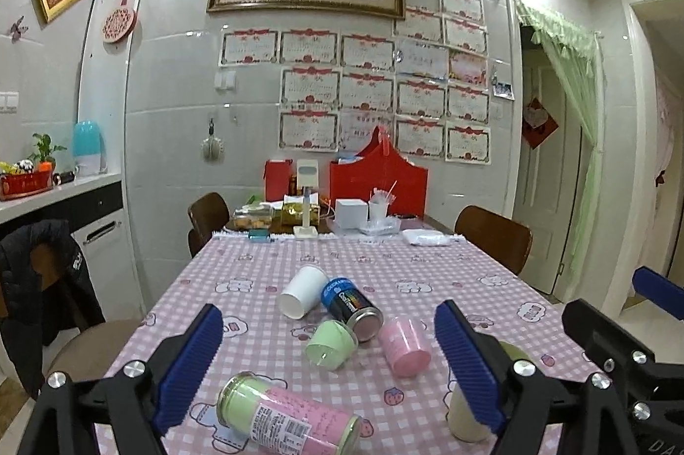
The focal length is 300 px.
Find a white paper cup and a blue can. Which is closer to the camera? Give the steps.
White paper cup: at (301, 294), depth ~ 49.5 cm
Blue can: at (348, 304), depth ~ 44.6 cm
Comparison: 44.6 < 49.5
Closer to the camera: blue can
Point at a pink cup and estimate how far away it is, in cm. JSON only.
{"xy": [405, 345], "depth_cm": 36.3}
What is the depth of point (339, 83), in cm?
129.7
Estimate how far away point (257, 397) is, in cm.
25.1
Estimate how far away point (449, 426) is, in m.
0.272
